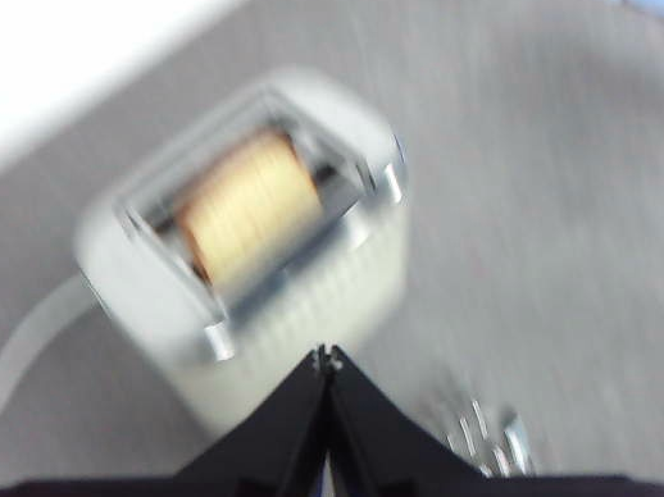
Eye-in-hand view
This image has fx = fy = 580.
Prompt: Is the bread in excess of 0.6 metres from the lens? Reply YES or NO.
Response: NO

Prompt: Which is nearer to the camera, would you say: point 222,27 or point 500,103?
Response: point 500,103

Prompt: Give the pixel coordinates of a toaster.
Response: 280,287

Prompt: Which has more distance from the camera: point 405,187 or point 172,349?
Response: point 405,187

